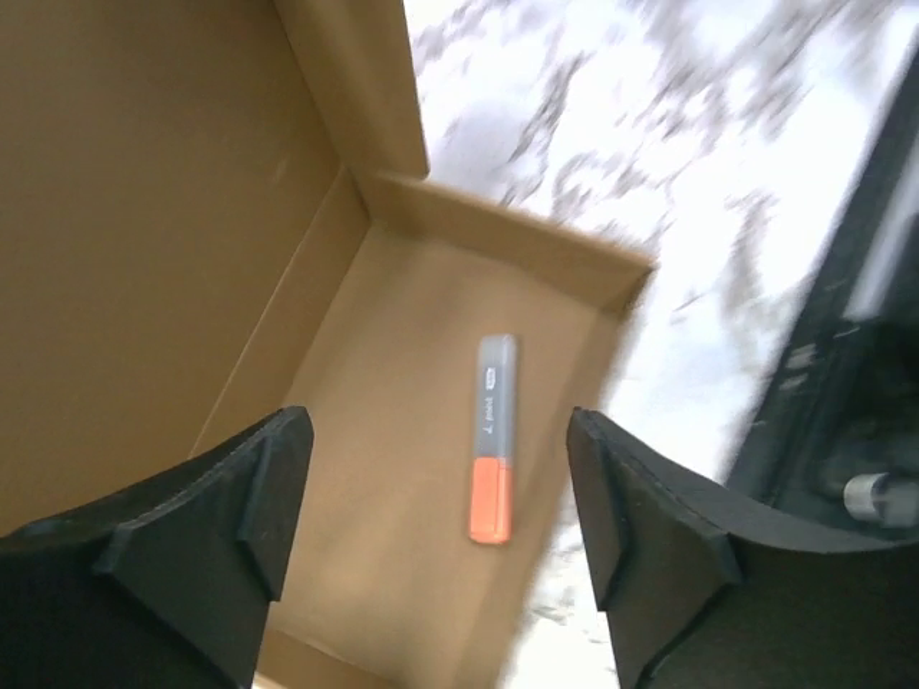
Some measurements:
Does dragging the cardboard near (x=234, y=247) leftward take it away from the middle of the image?

Yes

If the robot was trying to centre the cardboard near (x=234, y=247), did its aim overshoot to the right?

Yes

